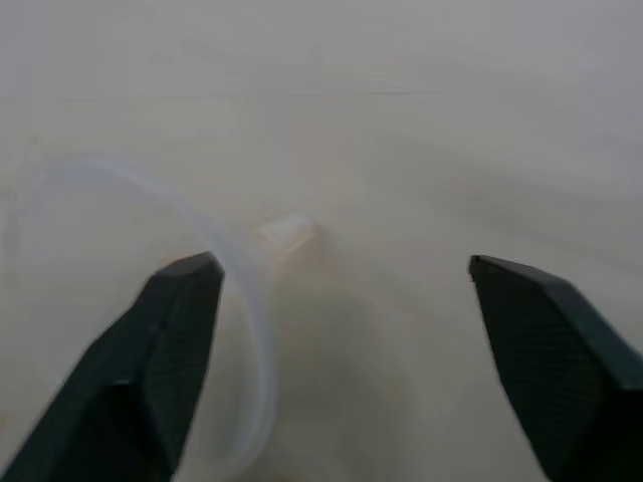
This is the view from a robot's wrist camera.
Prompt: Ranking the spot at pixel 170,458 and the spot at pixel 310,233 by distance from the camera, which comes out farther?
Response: the spot at pixel 310,233

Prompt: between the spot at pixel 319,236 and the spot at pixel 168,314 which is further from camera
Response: the spot at pixel 319,236

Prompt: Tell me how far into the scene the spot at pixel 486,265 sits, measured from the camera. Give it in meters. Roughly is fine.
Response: 0.09 m

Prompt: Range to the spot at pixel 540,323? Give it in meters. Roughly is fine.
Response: 0.07 m

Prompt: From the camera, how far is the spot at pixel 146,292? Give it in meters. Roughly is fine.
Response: 0.07 m

